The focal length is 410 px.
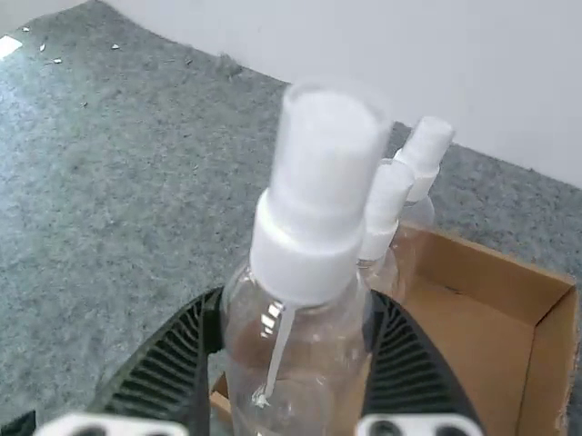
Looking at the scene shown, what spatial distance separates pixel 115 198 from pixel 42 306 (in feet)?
0.336

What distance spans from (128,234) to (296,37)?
0.245 meters

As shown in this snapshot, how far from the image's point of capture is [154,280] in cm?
29.9

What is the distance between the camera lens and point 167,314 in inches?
11.10

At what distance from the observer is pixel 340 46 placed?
0.385 meters

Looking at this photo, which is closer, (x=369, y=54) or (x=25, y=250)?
(x=25, y=250)

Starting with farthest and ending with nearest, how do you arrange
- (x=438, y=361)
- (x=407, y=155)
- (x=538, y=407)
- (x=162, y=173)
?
1. (x=162, y=173)
2. (x=538, y=407)
3. (x=407, y=155)
4. (x=438, y=361)

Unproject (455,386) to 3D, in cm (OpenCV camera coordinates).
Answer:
(3.2, 3.5, 8.5)

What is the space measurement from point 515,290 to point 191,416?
0.241 m

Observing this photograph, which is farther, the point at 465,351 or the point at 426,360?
the point at 465,351

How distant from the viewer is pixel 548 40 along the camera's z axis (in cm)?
29.2

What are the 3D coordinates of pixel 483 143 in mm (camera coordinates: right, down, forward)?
(169, -70, 379)

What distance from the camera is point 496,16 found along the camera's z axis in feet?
0.981

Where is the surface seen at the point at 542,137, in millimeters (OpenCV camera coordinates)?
(204, -68, 347)

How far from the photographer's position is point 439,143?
18.5cm

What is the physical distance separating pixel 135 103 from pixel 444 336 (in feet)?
1.207

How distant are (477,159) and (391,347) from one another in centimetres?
32.8

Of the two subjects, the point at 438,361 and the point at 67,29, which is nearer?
the point at 438,361

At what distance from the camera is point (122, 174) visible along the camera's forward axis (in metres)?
0.365

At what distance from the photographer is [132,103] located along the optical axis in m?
0.429

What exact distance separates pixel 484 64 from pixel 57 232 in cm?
36.4

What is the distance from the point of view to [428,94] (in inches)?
14.59

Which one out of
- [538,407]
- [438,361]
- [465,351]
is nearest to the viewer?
[438,361]
